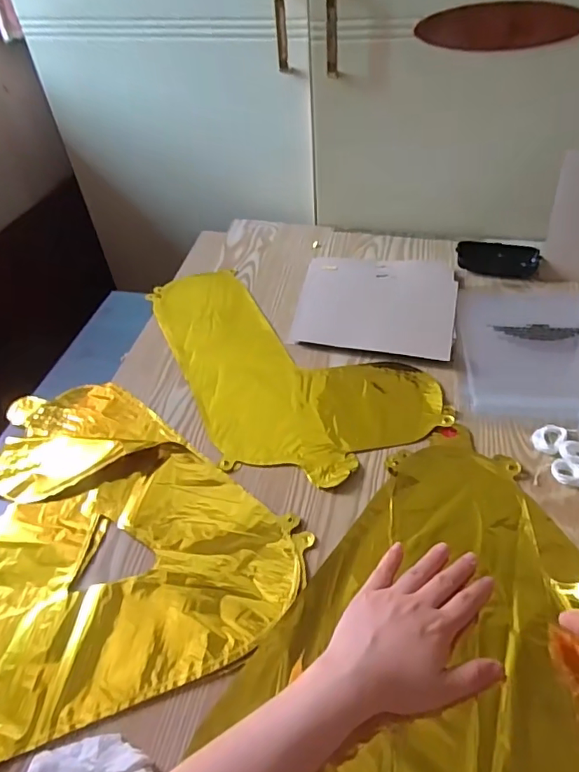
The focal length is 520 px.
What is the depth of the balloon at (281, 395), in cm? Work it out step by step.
Endpoints: (149, 294), (427, 436)
Physical span ≈ 38.8 cm
Span in the image = √((427 − 149)² + (436 − 294)²) = 312 px
Depth = focal length × physical span ÷ span in the image = 520 × 38.8 ÷ 312 = 64.7 cm
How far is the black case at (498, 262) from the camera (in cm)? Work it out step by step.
Endpoints: (457, 256), (539, 264)
Physical span ≈ 11.7 cm
Span in the image = √((539 − 457)² + (264 − 256)²) = 82 px
Depth = focal length × physical span ÷ span in the image = 520 × 11.7 ÷ 82 = 74.2 cm
